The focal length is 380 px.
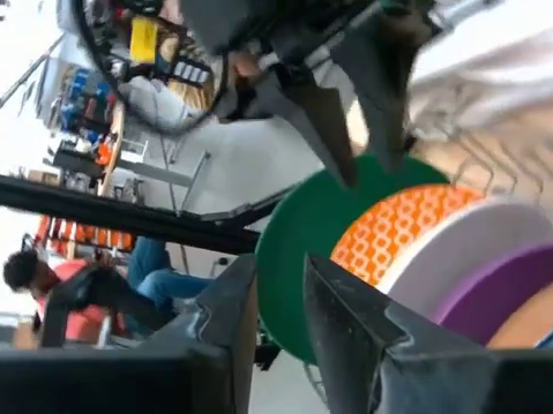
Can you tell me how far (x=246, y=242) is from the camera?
0.558 meters

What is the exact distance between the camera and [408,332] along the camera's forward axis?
2.53 inches

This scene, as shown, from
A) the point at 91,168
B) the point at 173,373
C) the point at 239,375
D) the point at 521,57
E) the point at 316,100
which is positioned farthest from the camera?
the point at 91,168

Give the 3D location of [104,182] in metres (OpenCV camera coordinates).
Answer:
(-1.437, -0.203, 3.041)

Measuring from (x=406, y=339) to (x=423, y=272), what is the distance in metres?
0.240

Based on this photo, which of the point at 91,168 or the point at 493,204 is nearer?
the point at 493,204

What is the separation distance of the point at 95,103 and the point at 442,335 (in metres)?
4.135

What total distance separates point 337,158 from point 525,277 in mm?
152

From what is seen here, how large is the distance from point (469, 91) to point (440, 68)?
0.171 ft

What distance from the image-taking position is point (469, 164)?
49.3cm

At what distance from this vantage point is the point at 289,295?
415 millimetres

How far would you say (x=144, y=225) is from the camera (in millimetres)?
494

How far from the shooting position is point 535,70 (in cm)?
40.9

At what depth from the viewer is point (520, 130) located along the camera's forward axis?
0.451 meters

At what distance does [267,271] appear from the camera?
411 millimetres

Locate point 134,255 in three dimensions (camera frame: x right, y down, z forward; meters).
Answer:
(-0.827, 0.281, 2.136)

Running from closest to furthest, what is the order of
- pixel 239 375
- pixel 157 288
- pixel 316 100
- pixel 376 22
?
1. pixel 239 375
2. pixel 376 22
3. pixel 316 100
4. pixel 157 288

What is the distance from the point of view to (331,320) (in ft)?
0.278

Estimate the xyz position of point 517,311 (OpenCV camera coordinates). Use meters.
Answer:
(0.154, 0.068, 0.254)

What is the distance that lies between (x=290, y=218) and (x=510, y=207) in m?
0.194

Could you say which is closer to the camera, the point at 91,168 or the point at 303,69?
the point at 303,69
